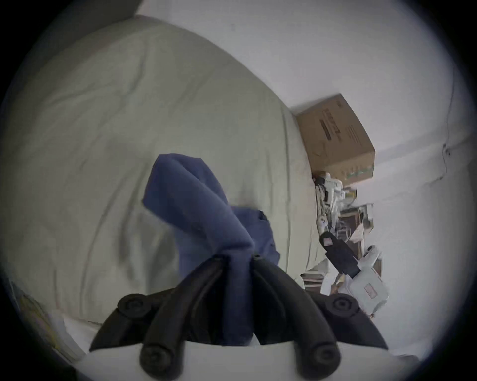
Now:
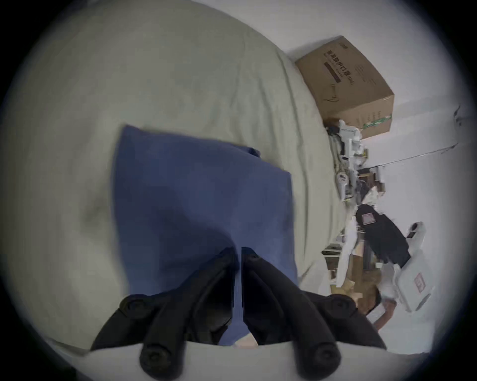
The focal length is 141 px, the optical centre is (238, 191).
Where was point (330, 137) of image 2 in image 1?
[316, 187]
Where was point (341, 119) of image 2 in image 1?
[328, 172]
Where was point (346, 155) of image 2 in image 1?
[328, 202]
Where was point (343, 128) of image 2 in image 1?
[328, 180]
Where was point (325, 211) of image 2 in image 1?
[303, 246]
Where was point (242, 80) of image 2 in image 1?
[256, 160]
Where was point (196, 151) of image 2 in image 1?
[236, 215]
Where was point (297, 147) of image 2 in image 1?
[285, 204]
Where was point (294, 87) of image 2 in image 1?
[290, 150]
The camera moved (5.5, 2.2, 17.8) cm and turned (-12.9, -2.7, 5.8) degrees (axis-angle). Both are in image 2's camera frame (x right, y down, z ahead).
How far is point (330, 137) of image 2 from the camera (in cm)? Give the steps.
Same point in image 1: (316, 187)
Lens distortion: too large to triangulate
Depth ≈ 62.8 cm
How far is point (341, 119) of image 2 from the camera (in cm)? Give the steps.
Same point in image 1: (328, 172)
Lens distortion: too large to triangulate
Depth ≈ 61.0 cm
